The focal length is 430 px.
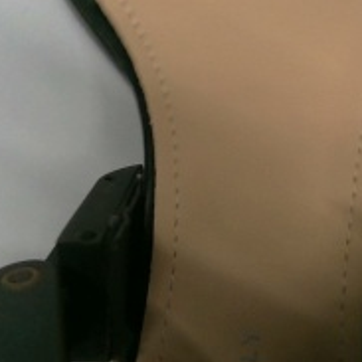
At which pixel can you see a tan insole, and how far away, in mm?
(271, 113), 76 mm

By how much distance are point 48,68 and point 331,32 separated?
0.240ft

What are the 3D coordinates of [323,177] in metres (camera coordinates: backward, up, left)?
(-0.076, 0.001, -0.026)

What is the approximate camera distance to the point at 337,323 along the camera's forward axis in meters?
0.077

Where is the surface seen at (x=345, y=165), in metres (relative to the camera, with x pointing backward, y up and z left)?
(-0.075, 0.003, -0.029)

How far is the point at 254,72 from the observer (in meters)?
0.076

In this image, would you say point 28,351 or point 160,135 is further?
point 160,135

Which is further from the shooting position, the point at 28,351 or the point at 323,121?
the point at 323,121

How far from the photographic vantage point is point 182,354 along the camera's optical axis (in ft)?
0.262

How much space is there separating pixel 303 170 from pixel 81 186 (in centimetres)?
6.8

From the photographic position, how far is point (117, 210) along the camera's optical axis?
80mm

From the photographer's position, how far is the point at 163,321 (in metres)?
0.080

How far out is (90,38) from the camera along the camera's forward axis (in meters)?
0.114

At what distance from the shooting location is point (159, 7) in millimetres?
77

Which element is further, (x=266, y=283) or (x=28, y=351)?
(x=266, y=283)

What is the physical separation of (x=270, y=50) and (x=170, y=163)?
2.9 cm

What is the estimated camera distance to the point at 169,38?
77 mm

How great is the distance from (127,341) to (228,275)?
0.022 m
